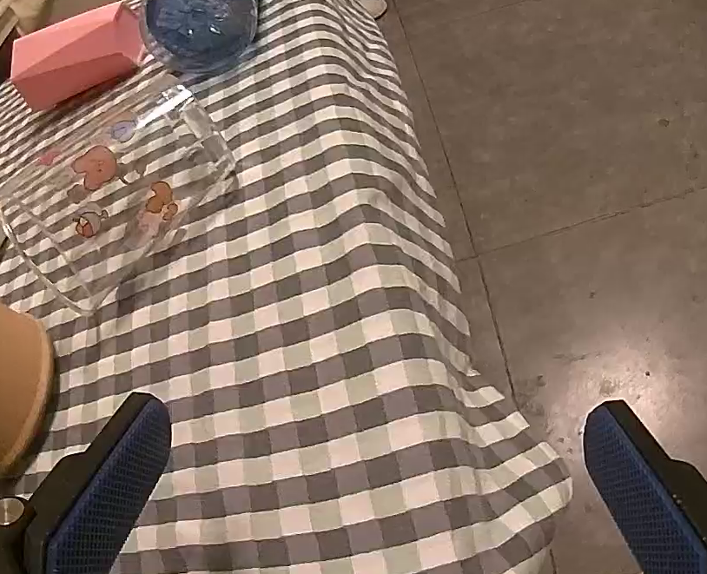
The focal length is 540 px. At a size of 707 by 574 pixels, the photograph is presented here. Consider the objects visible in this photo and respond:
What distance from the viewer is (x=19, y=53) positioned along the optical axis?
315 millimetres

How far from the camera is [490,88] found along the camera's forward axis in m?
0.919

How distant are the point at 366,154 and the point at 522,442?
13.3cm

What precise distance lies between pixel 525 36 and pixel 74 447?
1.064 metres

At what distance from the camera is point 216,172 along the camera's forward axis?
222 millimetres

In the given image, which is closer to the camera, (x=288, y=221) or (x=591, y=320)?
(x=288, y=221)

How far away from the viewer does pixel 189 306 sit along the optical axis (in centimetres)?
21.1

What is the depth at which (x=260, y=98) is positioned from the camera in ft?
0.865

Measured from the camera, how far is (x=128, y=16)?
1.076 feet

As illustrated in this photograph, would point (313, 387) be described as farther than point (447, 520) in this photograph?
Yes

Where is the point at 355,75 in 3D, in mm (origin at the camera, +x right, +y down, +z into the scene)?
(0, -112, 269)

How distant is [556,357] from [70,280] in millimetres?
597

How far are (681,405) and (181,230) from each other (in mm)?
605

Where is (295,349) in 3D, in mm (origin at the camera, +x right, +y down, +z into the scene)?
(-20, 22, 185)

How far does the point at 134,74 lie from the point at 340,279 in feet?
0.855

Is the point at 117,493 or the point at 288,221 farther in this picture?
the point at 288,221

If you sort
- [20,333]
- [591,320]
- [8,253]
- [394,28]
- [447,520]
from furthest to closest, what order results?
1. [394,28]
2. [591,320]
3. [8,253]
4. [20,333]
5. [447,520]

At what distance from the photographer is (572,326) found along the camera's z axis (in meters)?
0.663

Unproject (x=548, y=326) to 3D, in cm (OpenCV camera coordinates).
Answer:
(25.7, 5.5, 67.7)

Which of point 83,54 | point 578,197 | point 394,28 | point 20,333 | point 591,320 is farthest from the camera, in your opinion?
point 394,28

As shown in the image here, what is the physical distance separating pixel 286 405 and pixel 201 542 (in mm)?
56

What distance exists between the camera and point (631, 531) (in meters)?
0.082

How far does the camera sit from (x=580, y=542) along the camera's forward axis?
538 mm
